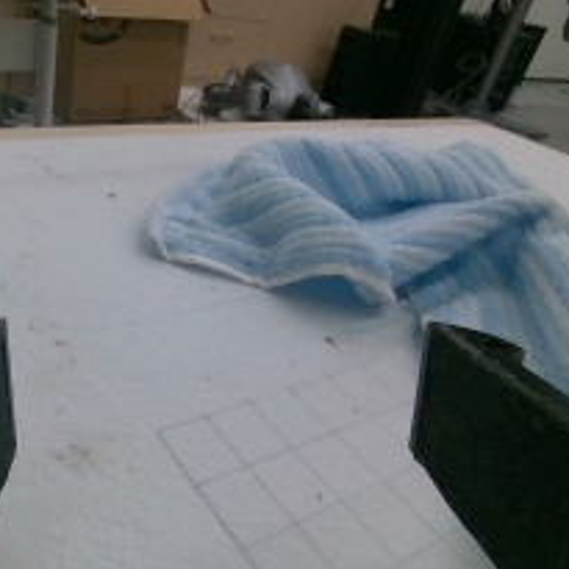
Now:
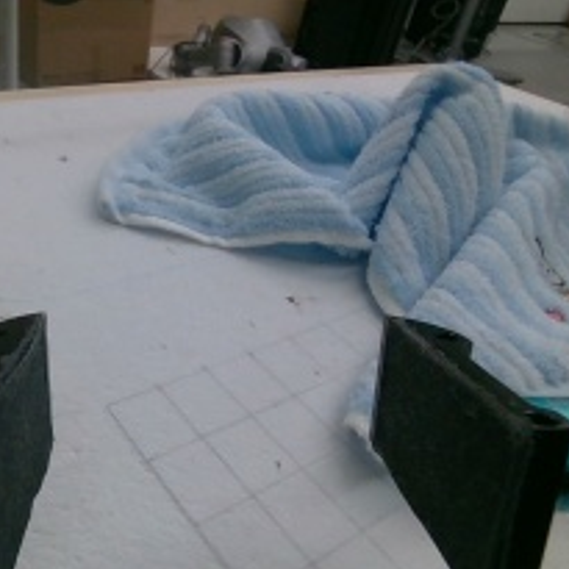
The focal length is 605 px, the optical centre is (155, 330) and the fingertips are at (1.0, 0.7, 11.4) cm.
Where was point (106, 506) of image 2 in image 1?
[159, 526]
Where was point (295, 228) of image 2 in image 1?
[322, 261]
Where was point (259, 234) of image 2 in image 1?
[292, 271]
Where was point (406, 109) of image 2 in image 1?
[439, 161]
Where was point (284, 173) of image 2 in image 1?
[316, 211]
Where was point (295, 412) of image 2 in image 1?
[335, 447]
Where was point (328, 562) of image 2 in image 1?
out of view
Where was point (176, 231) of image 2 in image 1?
[219, 270]
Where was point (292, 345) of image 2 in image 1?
[331, 384]
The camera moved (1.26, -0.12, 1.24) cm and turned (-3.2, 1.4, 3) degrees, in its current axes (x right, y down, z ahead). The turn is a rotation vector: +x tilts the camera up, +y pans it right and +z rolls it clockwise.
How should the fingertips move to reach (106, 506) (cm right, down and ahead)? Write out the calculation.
Same point in image 1: (159, 526)
Lens distortion: small
Without the rotation = (159, 526) rotated by (3.2, -1.4, -3) degrees = (153, 489)
Disparity in x = 153 - 106 = 47 px
Pixels from centre = 153 - 155 = -2 px
Depth = (focal length × move right - pixels from centre × move ahead) / disparity = (605 × 1.26 - (-2) × 1.24) / 47 = (762.3 - (-2.48)) / 47 = 764.78 / 47 = 16.3 cm
Right of the camera = (x - centre x) × depth / focal length = (106 - 155) × 16.3 / 605 = -1.3 cm
Down from the camera = (y - centre y) × depth / focal length = (506 - 330) × 16.3 / 605 = 4.7 cm
Offset = (right, down, depth) - fingertips = (-1.3, 4.7, 16.3) - (1.0, 0.7, 11.4) = (-2.3, 4.0, 4.9) cm
If I closed now, would that point be between the fingertips? no
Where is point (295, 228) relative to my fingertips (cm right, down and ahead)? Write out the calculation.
Same point in image 1: (322, 261)
Lens distortion: small
Without the rotation = (322, 261) rotated by (3.2, -1.4, -3) degrees = (303, 219)
Disparity in y = 219 - 228 = -9 px, too small to triangulate
Estimated depth ≈ 26.6 cm
Right of the camera = (x - centre x) × depth / focal length = (295 - 155) × 26.6 / 605 = 6.2 cm
Down from the camera = (y - centre y) × depth / focal length = (228 - 330) × 26.6 / 605 = -4.5 cm
Offset = (right, down, depth) - fingertips = (6.2, -4.5, 26.6) - (1.0, 0.7, 11.4) = (5.2, -5.2, 15.2) cm
If I closed now, would that point be between the fingertips? no
